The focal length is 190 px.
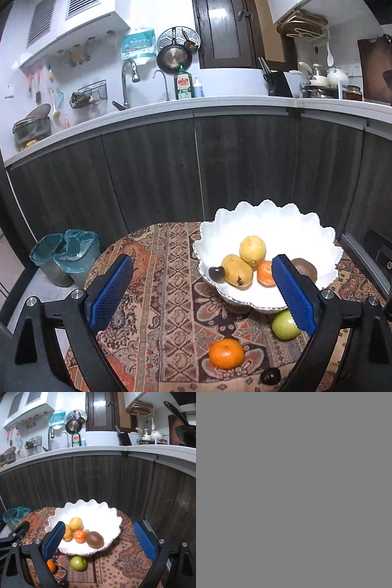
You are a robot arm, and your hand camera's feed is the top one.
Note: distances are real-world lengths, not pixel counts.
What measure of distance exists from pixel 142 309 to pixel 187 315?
0.266 feet

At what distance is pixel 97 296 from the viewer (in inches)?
2.57

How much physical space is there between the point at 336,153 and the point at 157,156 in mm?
666

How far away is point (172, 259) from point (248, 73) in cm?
123.9

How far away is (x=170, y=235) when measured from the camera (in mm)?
462

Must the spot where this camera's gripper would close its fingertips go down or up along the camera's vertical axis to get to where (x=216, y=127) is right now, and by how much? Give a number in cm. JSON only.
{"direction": "up", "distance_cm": 31.0}

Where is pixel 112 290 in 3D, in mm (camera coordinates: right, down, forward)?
(-42, 46, 77)

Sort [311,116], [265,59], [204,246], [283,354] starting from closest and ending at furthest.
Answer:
[283,354]
[204,246]
[311,116]
[265,59]

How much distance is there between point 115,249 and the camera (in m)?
0.42

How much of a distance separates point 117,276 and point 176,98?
3.816ft

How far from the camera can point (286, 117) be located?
2.180ft

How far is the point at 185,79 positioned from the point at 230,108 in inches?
20.90

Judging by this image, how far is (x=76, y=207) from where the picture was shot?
2.768ft

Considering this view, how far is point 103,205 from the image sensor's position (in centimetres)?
84.2

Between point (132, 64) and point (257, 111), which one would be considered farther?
point (132, 64)

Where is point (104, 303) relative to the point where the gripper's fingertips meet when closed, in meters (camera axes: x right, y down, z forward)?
(-0.047, 0.007, -0.062)

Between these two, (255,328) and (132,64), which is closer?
(255,328)

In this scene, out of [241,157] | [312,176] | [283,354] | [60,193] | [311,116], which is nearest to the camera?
[283,354]

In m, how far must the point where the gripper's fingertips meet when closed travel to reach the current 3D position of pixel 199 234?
0.33

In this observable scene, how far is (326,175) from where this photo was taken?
0.52m

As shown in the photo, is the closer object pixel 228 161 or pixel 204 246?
pixel 204 246

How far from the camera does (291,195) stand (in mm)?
820

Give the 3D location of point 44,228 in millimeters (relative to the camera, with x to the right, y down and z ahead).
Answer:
(-1012, 200, 913)

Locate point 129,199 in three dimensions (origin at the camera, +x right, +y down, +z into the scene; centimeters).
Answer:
(-30.9, 1.7, 82.9)

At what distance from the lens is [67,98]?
105.4 centimetres

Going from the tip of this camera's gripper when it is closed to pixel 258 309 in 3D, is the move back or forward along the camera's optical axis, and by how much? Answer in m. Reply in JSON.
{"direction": "forward", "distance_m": 0.073}

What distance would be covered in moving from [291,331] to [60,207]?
3.684 feet
